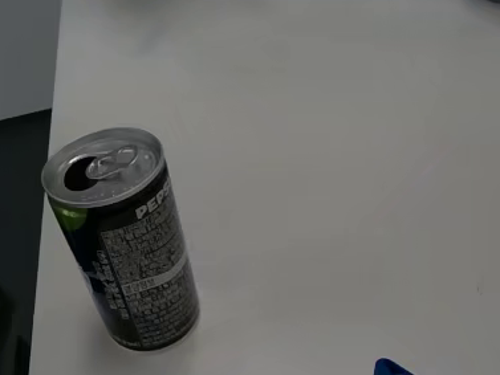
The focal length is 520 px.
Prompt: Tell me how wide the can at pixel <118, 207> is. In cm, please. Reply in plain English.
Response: The physical width of the can at pixel <118, 207> comes out to 4.6 centimeters.

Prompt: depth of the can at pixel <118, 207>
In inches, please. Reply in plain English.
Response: The can at pixel <118, 207> appears at a camera distance of 7.9 inches.

